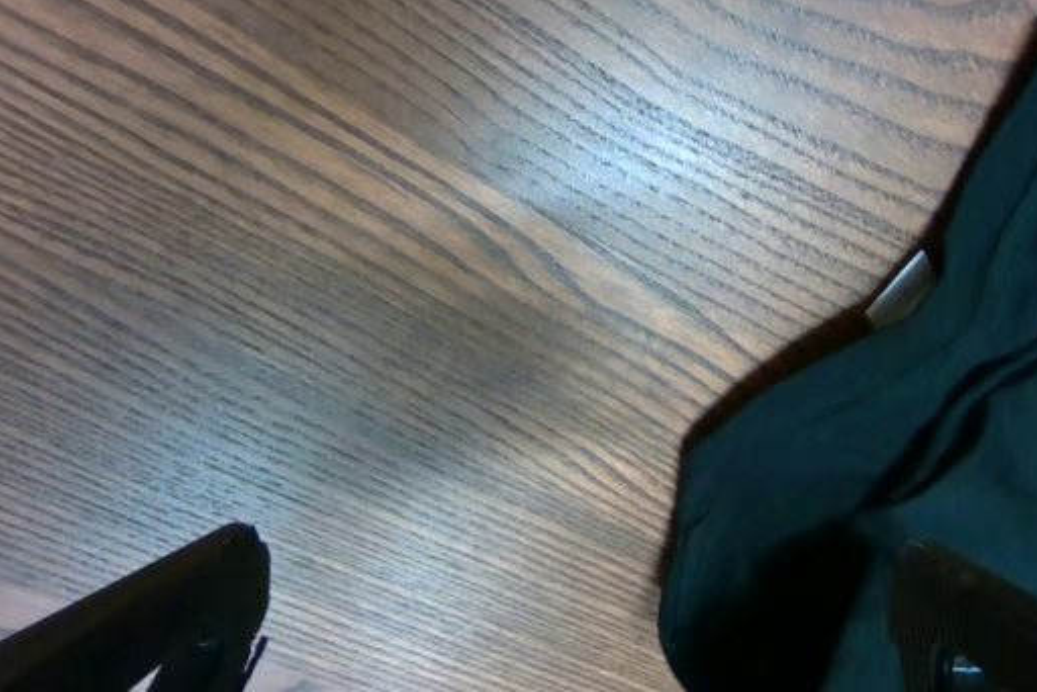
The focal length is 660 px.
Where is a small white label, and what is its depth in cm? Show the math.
Pixel: (902, 288)
Edge pixels: (873, 327), (930, 262)
Apparent size = √((930 − 873)² + (327 − 262)²) = 86 px
True size ≈ 2.6 cm
Distance = focal length × true size / apparent size = 660 × 2.6 / 86 = 20.0 cm
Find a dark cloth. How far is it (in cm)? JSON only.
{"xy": [1025, 369], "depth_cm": 21.7}
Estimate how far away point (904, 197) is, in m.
0.196
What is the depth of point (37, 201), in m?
0.154
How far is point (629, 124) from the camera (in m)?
0.175
